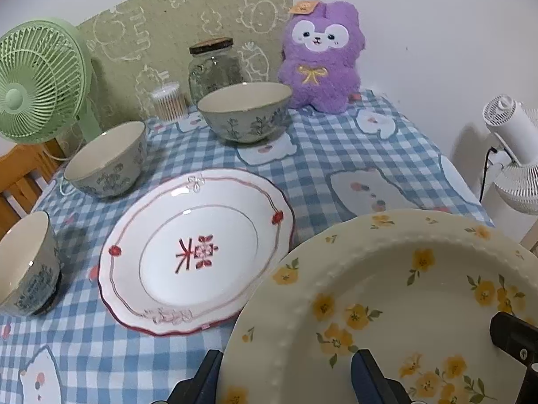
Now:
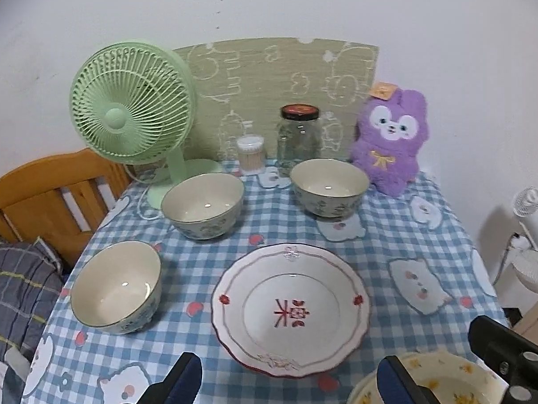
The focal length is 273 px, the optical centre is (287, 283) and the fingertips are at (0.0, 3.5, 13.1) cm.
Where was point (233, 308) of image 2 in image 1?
[126, 259]
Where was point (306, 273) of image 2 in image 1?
[214, 202]
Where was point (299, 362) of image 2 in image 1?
[194, 311]
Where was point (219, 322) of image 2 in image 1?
[104, 278]
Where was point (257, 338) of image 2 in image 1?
[153, 290]
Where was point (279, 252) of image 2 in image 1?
[181, 184]
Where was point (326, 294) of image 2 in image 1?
[240, 221]
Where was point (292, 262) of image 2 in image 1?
[197, 193]
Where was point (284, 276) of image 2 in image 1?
[189, 211]
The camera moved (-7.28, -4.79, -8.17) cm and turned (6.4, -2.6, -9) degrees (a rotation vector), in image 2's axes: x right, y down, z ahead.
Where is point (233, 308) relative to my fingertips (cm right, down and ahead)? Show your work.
In image 1: (126, 259)
Lens distortion: too large to triangulate
Depth by eye ≈ 30.9 cm
Right of the camera ≈ -6.3 cm
Down from the camera ≈ 2.8 cm
From the fingertips = (right, down, depth) - fingertips = (-6.3, 2.8, 30.9) - (0.0, 3.5, 13.1) = (-6.3, -0.7, 17.8) cm
Between the fingers? no
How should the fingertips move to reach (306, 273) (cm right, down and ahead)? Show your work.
In image 1: (214, 202)
Lens distortion: small
Without the rotation = (214, 202) rotated by (-6.4, 2.6, 9) degrees = (240, 226)
Parallax in x = 240 - 306 = -66 px
Pixels from centre = 240 - 287 = -47 px
Depth = (focal length × move right - pixels from centre × move ahead) / parallax = (273 × (-7.28) - (-47) × (-8.17)) / (-66) = (-1987.44 - 383.99) / (-66) = -2371.43 / (-66) = 35.9 cm
Right of the camera = (x - centre x) × depth / focal length = (306 - 287) × 35.9 / 273 = 2.5 cm
Down from the camera = (y - centre y) × depth / focal length = (273 - 283) × 35.9 / 273 = -1.3 cm
From the fingertips = (right, down, depth) - fingertips = (2.5, -1.3, 35.9) - (0.0, 3.5, 13.1) = (2.5, -4.8, 22.8) cm
Between the fingers? no
